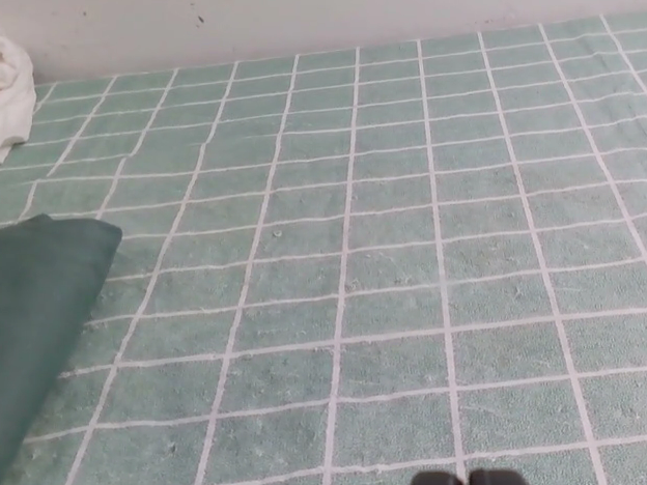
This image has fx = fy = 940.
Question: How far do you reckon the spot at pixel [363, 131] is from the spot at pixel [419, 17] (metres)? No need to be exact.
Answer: about 0.18 meters

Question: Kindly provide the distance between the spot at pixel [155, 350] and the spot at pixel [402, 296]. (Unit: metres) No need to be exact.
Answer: about 0.11 meters

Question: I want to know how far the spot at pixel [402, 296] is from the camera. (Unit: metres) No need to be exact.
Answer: about 0.43 meters

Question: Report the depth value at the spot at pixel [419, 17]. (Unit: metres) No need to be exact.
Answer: about 0.75 meters

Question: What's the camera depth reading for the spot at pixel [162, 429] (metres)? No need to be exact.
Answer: about 0.38 meters

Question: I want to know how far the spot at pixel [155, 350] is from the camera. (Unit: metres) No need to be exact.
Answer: about 0.43 meters

